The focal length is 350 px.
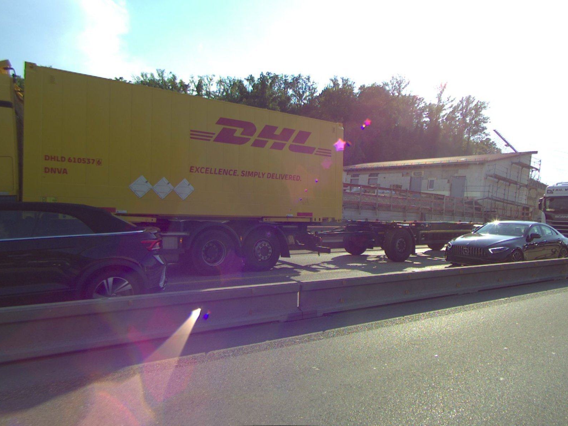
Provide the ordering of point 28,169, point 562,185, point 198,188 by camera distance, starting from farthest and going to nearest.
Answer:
point 562,185 → point 198,188 → point 28,169

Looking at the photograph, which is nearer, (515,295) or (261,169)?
(515,295)

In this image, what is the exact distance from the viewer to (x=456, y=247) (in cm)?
1061

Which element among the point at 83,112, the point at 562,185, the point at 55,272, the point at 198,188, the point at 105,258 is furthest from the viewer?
the point at 562,185

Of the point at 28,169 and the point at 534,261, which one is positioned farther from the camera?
the point at 534,261

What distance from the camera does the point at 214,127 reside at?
8.13 metres

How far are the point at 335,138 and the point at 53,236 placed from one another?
7.47 meters

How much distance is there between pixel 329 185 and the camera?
9.92 meters

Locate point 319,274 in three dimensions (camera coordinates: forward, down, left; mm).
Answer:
(8260, 1395, -841)

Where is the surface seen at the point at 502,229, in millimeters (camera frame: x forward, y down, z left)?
(11775, 531, -7352)

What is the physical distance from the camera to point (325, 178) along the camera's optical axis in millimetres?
9802

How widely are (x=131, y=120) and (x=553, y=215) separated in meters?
23.8

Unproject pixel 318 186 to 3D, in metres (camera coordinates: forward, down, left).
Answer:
(9.66, -0.71, -0.94)

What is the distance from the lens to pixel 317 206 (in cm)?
968

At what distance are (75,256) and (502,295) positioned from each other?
7269mm

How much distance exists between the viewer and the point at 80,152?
265 inches

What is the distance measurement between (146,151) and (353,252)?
845 cm

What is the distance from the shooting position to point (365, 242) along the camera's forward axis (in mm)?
13725

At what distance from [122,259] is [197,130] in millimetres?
4002

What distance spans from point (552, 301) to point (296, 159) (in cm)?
612

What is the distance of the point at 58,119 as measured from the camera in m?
6.53

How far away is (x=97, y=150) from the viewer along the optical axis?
6879 millimetres

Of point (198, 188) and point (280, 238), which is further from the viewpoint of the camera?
point (280, 238)
